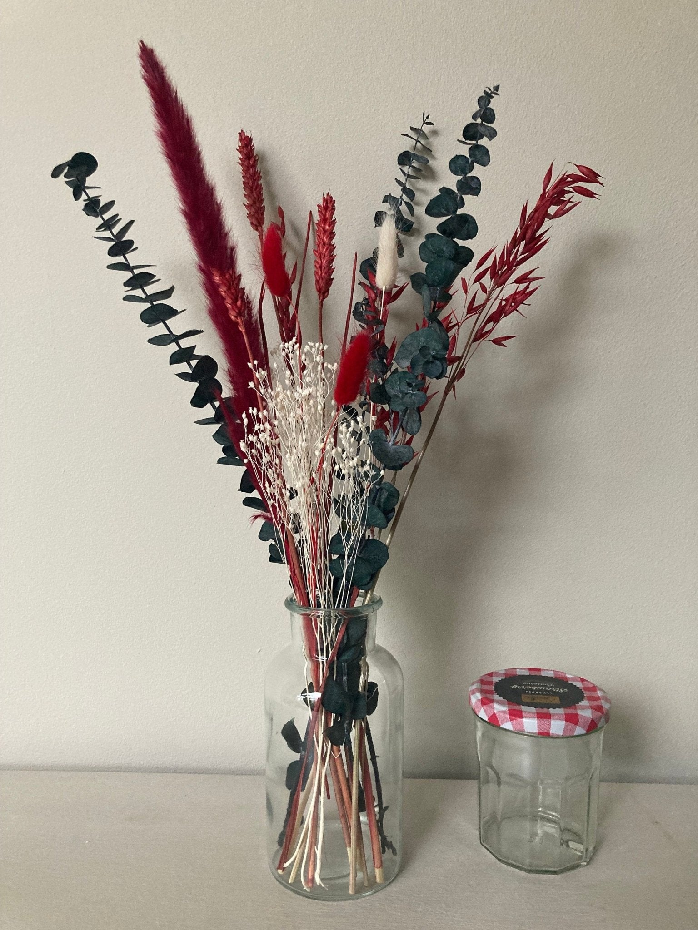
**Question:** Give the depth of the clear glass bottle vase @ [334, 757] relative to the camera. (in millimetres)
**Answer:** Depth: 660 mm.

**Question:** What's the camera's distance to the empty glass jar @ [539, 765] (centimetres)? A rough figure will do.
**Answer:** Close to 70 cm.

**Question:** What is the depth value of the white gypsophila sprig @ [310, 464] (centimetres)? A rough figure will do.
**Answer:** 64 cm, roughly.

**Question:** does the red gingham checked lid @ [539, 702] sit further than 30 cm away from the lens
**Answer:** yes

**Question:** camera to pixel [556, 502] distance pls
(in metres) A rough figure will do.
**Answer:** Looks like 0.76 m.

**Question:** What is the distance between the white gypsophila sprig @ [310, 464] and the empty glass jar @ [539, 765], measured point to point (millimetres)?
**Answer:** About 227 mm.

